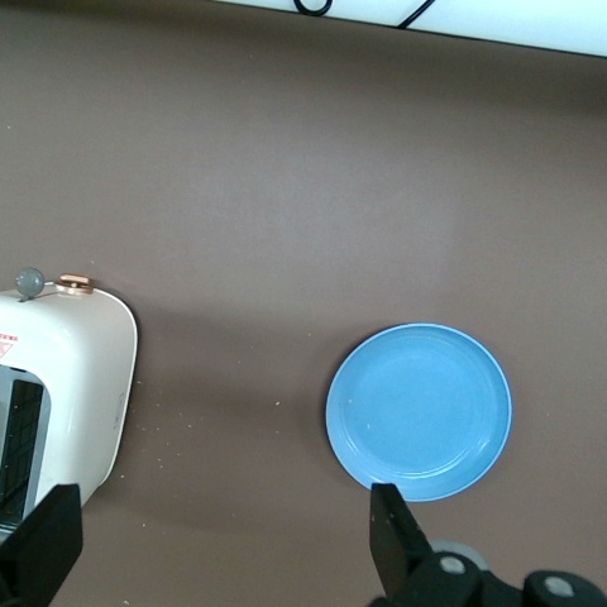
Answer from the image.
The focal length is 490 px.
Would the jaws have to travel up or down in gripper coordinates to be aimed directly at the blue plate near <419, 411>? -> down
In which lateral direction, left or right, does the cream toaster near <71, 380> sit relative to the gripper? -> left
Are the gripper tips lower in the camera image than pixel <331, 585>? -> no
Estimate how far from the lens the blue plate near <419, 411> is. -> 21.3 inches
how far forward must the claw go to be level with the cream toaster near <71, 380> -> 8.8 inches
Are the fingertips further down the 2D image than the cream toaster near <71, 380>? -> yes
